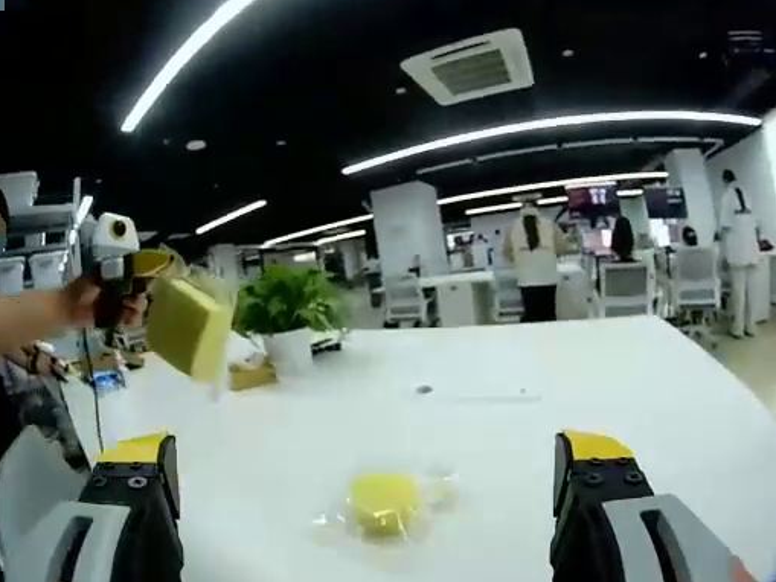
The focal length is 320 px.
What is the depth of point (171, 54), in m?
1.396
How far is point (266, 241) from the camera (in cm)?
584.8
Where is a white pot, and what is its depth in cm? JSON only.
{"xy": [288, 349], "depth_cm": 89.3}
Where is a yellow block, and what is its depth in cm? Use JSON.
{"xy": [383, 497], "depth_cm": 29.3}
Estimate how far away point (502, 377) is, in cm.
64.7
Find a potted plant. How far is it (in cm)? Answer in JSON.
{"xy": [291, 302], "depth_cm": 88.3}
